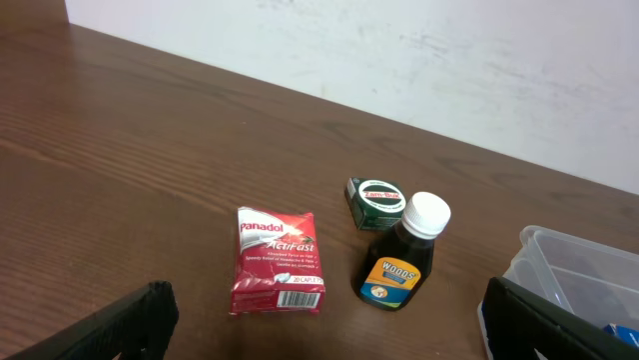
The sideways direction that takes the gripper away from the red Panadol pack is right.
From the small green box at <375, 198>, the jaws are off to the left as seen in the photo.
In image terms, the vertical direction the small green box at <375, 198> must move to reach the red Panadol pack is down.
